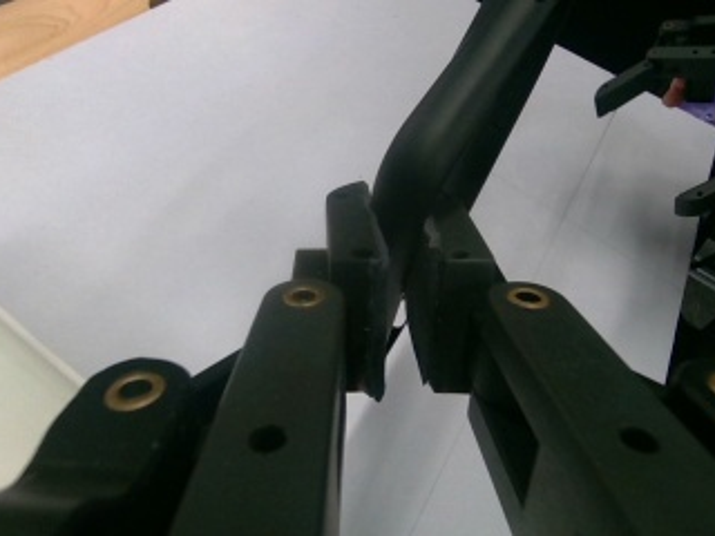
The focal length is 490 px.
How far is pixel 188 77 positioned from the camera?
1.266ft

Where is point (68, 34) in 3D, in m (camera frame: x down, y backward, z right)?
(-0.200, -0.411, -0.248)

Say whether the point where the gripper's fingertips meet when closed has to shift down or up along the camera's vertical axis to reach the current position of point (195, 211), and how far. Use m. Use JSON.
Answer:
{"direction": "up", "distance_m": 0.033}

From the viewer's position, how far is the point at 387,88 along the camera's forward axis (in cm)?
43.4

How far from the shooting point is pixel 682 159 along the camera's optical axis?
1.572 feet

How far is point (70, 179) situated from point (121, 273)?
8.1 cm

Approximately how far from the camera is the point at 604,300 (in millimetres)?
358

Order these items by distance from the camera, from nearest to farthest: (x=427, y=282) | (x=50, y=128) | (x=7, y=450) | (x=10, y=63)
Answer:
(x=427, y=282), (x=7, y=450), (x=50, y=128), (x=10, y=63)

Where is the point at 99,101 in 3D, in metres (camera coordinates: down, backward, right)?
(-0.122, -0.351, -0.189)

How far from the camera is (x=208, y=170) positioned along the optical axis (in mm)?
340

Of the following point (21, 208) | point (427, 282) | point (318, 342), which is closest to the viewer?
point (318, 342)

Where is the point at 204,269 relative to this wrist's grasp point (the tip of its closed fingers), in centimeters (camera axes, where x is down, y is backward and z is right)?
(0.5, -19.0, -9.8)

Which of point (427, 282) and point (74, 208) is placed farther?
point (74, 208)

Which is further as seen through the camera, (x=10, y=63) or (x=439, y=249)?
(x=10, y=63)

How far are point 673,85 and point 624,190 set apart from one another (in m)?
0.12

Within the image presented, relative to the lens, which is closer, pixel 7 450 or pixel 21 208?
pixel 7 450

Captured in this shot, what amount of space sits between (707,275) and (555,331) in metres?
1.68

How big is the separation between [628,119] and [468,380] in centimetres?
50.8

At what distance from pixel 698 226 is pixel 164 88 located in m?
0.50

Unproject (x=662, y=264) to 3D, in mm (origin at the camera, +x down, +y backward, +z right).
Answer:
(-3, -393, 248)

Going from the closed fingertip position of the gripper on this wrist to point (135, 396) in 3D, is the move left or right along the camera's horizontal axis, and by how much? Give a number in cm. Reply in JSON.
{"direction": "left", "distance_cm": 3.5}

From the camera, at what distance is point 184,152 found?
0.34 metres

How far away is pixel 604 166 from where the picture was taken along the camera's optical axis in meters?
0.45

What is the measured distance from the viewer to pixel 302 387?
63 mm

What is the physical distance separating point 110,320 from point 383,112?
27.0cm

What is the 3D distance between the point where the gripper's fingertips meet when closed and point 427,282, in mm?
17

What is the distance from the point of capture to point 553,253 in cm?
37.1
